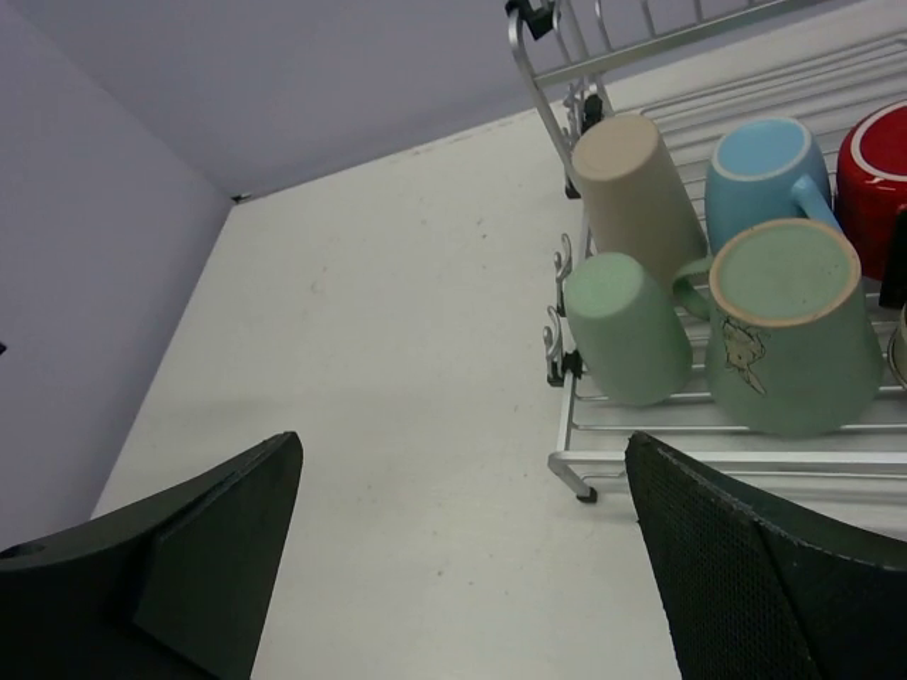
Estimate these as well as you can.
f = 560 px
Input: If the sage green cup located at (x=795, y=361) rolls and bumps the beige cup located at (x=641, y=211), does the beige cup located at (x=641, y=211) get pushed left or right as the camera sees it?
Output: Left
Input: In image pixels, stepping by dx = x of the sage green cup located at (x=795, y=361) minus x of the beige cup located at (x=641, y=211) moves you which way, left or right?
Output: Right
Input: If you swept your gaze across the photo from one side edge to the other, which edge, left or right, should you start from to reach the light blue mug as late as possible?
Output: Left
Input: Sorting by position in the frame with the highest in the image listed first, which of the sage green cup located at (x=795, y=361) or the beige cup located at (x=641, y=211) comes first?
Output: The beige cup
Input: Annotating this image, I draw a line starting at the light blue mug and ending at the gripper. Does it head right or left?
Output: Left
